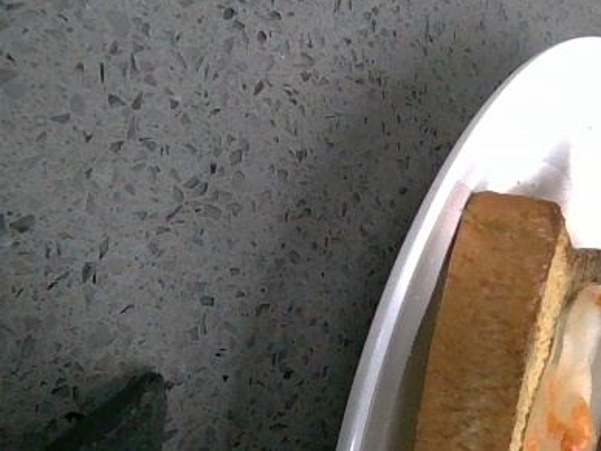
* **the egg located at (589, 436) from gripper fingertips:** 5 centimetres
